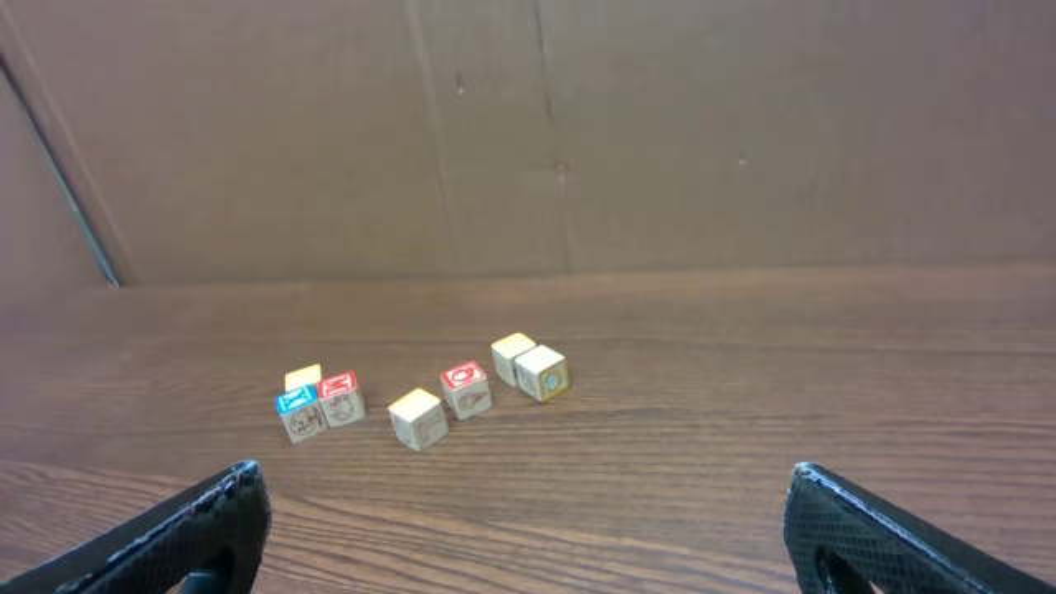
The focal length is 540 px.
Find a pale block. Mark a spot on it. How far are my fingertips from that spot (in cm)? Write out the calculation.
Where the fingertips would meet: pixel (522, 491), depth ≈ 9.5 cm
Pale block: pixel (416, 411), depth ≈ 39.3 cm
Ahead = object depth - fingertip depth = 39.3 - 9.5 = 29.8 cm
Right of the fingertips ≈ -7.8 cm
Down from the fingertips ≈ 5.1 cm
Total distance = sqrt(ahead^2 + right^2 + down^2) = sqrt(29.8^2 + (-7.8)^2 + 5.1^2) = 31.2 cm
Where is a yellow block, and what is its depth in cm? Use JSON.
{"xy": [306, 377], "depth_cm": 46.4}
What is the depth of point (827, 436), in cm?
34.4
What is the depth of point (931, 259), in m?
0.533
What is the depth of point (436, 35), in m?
0.582
